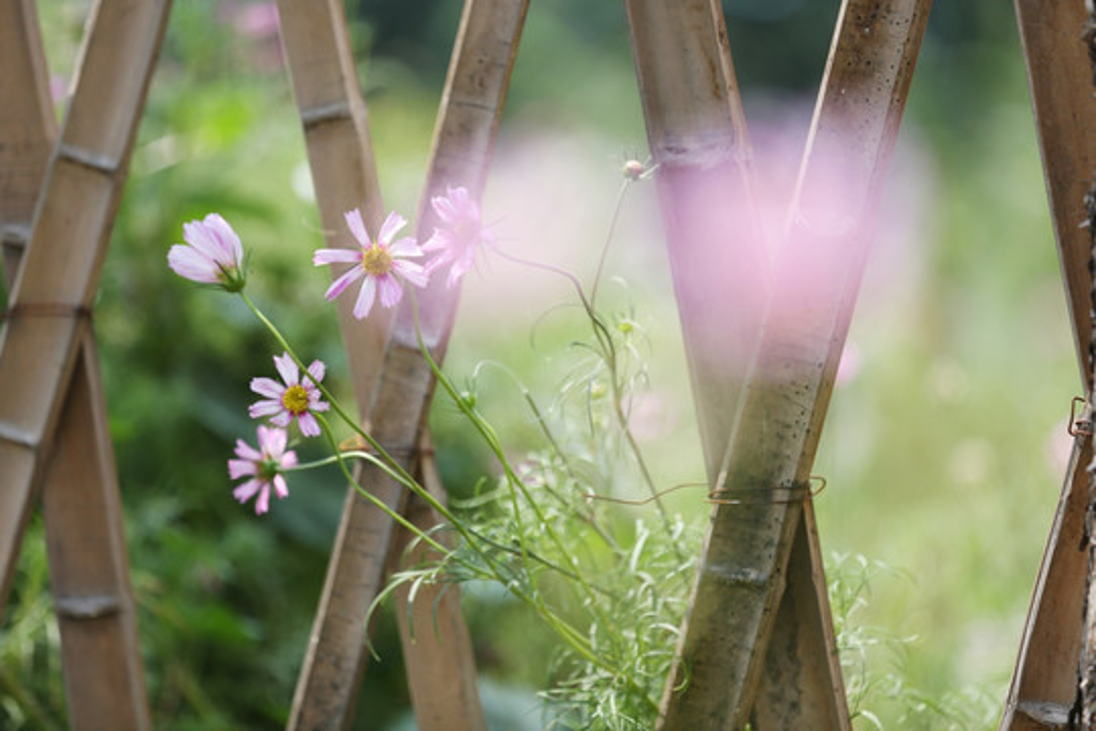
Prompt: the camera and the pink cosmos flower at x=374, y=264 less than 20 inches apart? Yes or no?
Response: no

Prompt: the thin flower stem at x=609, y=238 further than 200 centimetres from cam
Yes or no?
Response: no

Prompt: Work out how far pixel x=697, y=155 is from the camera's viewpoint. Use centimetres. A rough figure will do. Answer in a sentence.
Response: Seen from the camera, pixel x=697, y=155 lies at a depth of 101 centimetres.

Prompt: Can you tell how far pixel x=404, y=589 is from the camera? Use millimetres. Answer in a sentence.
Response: The depth of pixel x=404, y=589 is 1158 millimetres.

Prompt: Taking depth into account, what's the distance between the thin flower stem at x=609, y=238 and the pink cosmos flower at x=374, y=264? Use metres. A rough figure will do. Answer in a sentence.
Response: The thin flower stem at x=609, y=238 and the pink cosmos flower at x=374, y=264 sit about 0.12 metres from each other.

